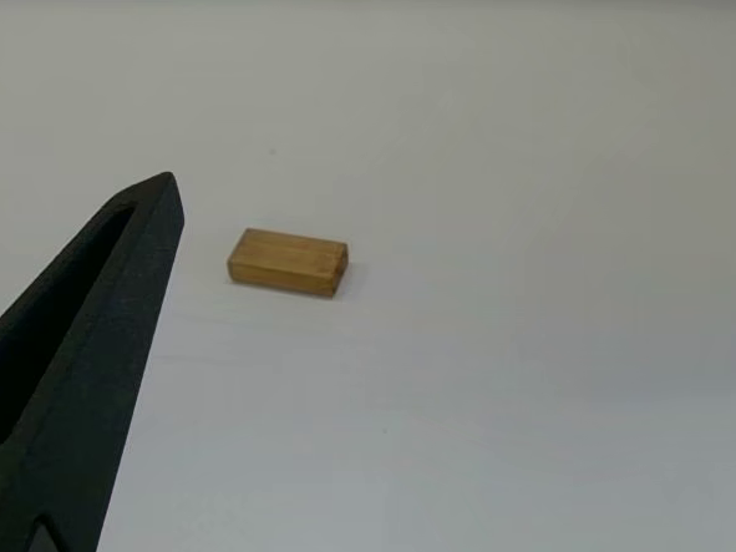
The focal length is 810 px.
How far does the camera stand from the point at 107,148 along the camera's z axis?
0.527 meters

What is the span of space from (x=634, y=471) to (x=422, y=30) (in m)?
0.414

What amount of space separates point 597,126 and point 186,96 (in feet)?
0.936

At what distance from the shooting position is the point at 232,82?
22.93 inches

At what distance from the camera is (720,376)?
0.359m

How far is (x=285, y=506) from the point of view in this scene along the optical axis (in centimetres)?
32.6

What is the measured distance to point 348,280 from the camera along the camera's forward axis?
0.420m

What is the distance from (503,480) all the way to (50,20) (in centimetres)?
55.8

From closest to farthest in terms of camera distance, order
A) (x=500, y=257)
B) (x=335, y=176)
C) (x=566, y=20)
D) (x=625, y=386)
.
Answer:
1. (x=625, y=386)
2. (x=500, y=257)
3. (x=335, y=176)
4. (x=566, y=20)

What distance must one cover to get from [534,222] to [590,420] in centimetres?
13.6

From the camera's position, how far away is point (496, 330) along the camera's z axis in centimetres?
38.9

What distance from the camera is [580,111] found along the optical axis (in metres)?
0.530

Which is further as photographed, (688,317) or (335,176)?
(335,176)

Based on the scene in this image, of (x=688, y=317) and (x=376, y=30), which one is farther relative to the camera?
(x=376, y=30)

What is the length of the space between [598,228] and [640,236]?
0.076 ft

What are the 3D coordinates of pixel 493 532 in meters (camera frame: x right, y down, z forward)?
(0.049, 0.098, 0.312)

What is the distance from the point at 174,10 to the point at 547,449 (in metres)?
0.510

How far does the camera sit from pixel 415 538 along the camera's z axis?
312mm

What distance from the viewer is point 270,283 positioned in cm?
41.8

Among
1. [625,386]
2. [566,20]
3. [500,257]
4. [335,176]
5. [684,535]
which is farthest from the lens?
[566,20]

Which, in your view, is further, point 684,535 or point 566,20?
point 566,20

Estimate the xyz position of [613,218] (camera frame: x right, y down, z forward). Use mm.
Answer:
(139, -32, 445)

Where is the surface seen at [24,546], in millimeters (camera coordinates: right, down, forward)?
(-31, 24, 76)
